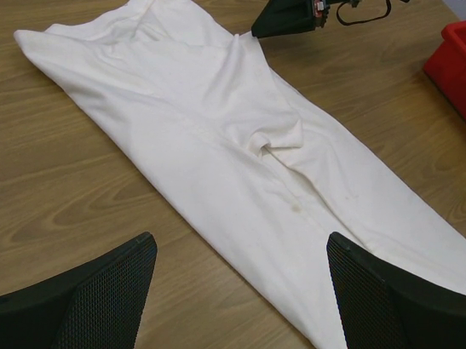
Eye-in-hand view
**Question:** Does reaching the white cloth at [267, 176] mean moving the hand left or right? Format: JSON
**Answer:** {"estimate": "right"}

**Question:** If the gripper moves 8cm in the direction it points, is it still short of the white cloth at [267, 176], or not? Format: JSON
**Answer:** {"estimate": true}

